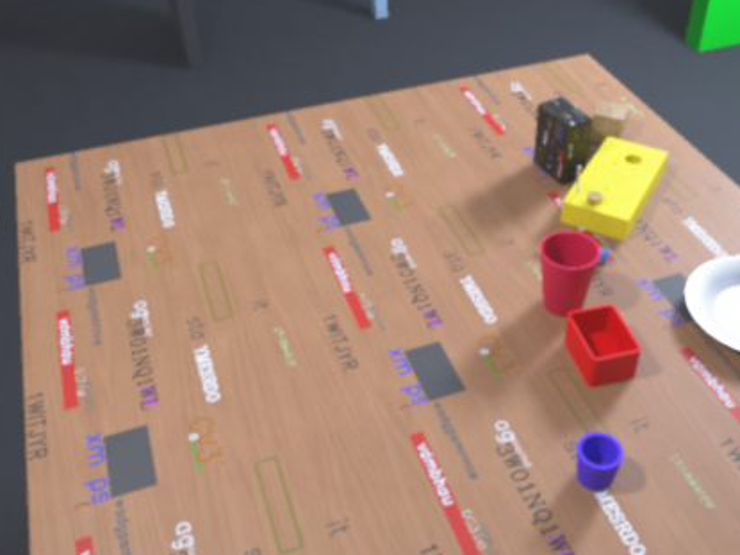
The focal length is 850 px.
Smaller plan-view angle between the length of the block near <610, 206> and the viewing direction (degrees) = 34
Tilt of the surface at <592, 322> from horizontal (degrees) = 90
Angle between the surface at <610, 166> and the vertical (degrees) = 90
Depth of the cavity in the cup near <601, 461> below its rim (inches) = 1.4
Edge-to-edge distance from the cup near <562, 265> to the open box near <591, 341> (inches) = 1.2
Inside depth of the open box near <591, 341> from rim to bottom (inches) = 1.7
